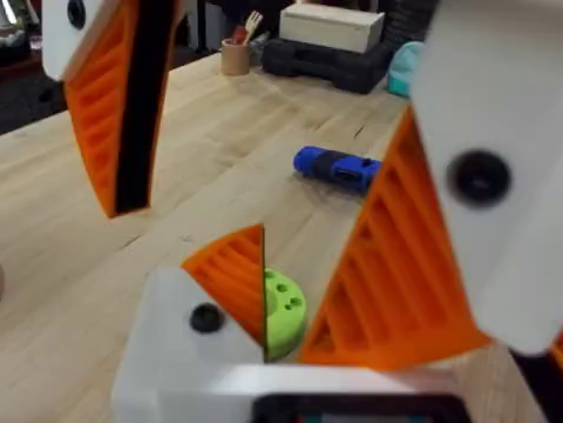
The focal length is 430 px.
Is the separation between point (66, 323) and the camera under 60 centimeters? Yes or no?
yes

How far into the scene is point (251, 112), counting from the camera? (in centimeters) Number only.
73

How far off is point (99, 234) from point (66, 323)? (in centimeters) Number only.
12

